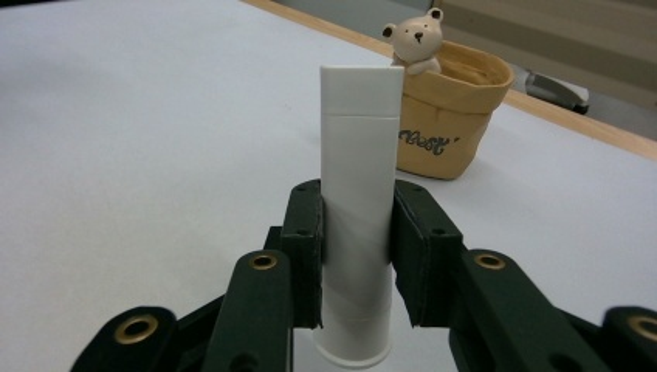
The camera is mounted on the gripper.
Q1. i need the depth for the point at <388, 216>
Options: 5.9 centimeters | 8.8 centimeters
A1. 8.8 centimeters

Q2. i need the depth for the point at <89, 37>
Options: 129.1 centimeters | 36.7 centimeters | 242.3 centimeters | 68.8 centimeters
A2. 36.7 centimeters

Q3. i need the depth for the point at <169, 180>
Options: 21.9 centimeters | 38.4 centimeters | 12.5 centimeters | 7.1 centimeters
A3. 21.9 centimeters

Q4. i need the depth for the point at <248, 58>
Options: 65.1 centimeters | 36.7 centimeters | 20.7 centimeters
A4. 36.7 centimeters

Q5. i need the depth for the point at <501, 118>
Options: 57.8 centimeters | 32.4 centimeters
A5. 32.4 centimeters

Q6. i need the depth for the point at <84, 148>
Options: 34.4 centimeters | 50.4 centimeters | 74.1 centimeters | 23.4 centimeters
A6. 23.4 centimeters

